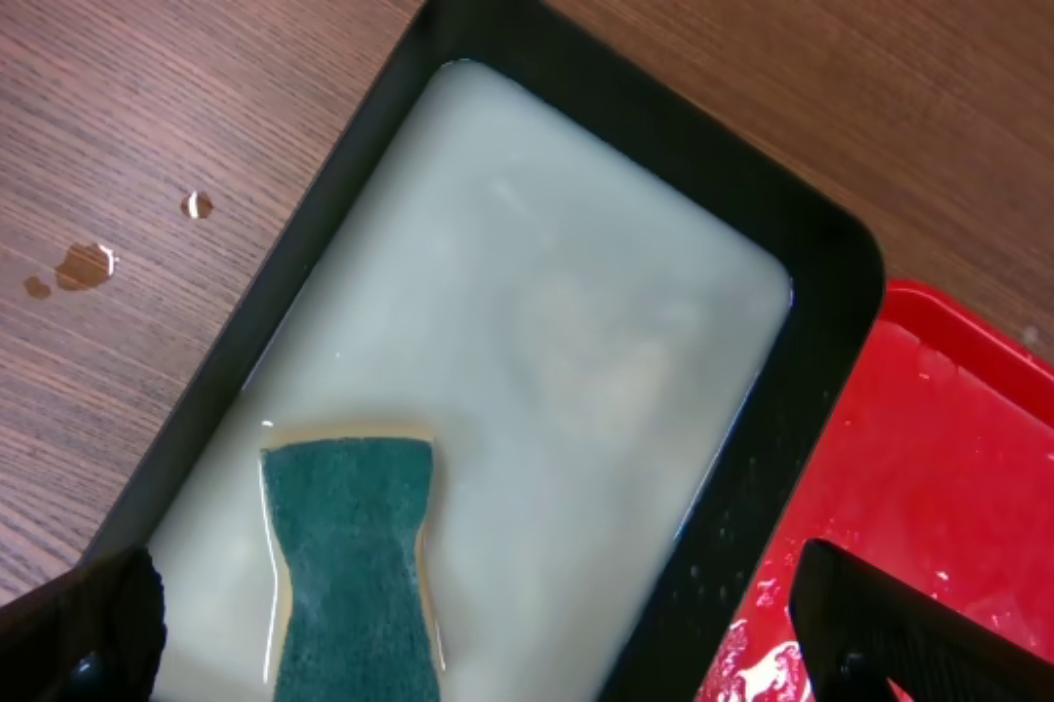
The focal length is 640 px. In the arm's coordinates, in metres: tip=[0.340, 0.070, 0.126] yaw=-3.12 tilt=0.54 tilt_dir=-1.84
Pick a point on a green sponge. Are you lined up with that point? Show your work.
Green sponge: at (348, 480)
Where the gripper would land: (415, 480)
Gap right in the picture ≈ -0.021 m
Gap up in the picture ≈ 0.000 m
Picture right, in the arm's axes = (cos(yaw), sin(yaw)) = (cos(-3.12), sin(-3.12)) = (-1.000, -0.022)
Picture up, in the arm's axes = (-sin(yaw), cos(yaw)) = (0.022, -1.000)
Move = gap right × picture right + gap up × picture up = -0.021 × (-1.000, -0.022) + 0.000 × (0.022, -1.000) = (0.021, 0.000) m
New position = tip + move = (0.340, 0.070) + (0.021, 0.000) = (0.361, 0.070) m
Length of the move = √(0.021² + 0.000²) = 0.021 m
Lined up (within 0.02 m)? 0.021 ≥ 0.02, so no
